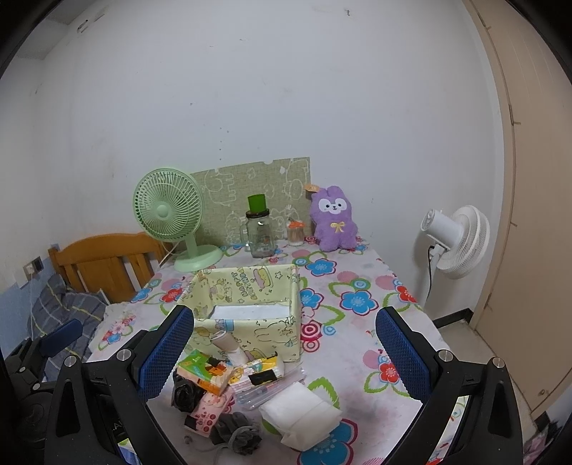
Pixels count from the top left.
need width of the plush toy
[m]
0.117

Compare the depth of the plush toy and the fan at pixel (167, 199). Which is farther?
plush toy

